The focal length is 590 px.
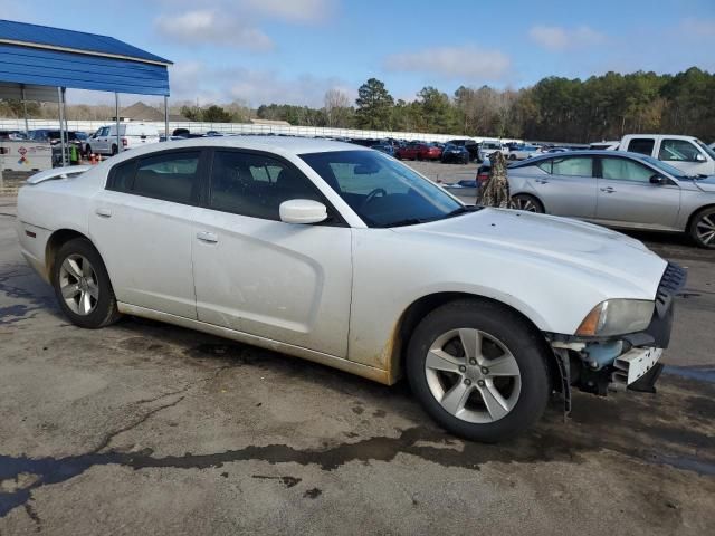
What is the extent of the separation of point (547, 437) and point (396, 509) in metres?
1.12

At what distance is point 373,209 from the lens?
3621mm

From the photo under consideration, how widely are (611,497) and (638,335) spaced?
0.78m

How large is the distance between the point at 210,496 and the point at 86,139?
4135cm

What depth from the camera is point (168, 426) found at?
3275 millimetres

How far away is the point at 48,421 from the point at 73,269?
177 centimetres

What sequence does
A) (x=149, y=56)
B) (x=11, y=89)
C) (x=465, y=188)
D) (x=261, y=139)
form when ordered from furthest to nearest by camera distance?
(x=11, y=89), (x=149, y=56), (x=465, y=188), (x=261, y=139)

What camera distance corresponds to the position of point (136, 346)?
14.7ft

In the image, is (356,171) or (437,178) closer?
(356,171)

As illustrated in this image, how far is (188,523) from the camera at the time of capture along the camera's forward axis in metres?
2.47

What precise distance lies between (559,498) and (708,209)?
8.12m

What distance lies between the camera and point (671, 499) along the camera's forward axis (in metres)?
2.68

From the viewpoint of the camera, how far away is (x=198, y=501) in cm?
262

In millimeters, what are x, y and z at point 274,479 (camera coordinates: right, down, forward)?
(-395, 1006, 2793)

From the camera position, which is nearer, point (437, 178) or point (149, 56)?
point (149, 56)

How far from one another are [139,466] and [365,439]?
116 cm

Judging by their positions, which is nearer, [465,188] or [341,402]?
[341,402]

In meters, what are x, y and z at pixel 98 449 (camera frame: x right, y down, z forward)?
(-1.33, 0.93, 3.02)

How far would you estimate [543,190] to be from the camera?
10234mm

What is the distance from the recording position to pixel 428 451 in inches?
121

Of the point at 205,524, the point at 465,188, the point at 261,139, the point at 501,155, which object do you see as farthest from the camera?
the point at 465,188

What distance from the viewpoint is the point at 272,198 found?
12.4 ft

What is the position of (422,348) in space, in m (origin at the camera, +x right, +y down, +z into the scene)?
(0.35, 0.44, 3.19)
